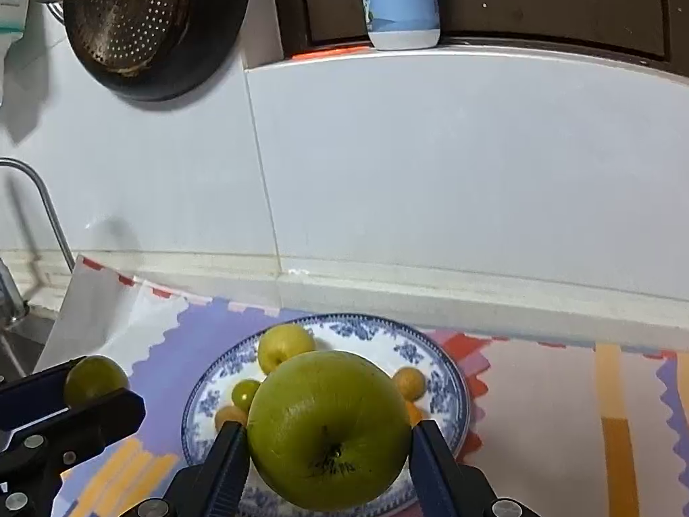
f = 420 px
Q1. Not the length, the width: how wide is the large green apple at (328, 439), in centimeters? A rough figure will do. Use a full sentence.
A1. For the large green apple at (328, 439), the width is 5 centimeters.

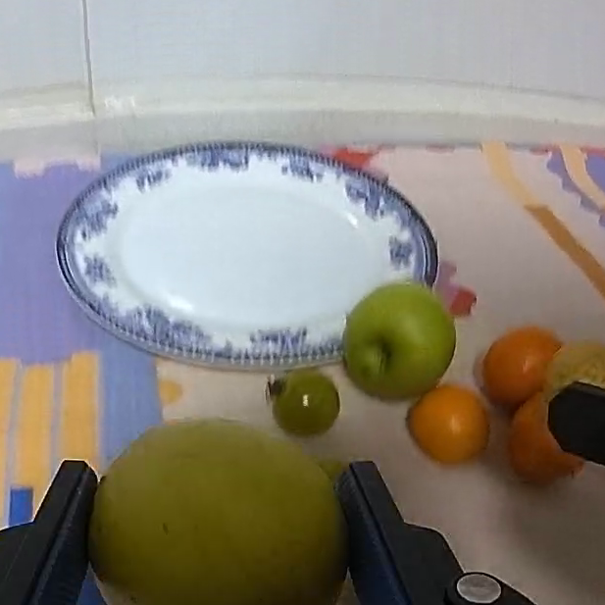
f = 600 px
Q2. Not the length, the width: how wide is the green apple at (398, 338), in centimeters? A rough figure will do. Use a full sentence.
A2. For the green apple at (398, 338), the width is 5 centimeters.

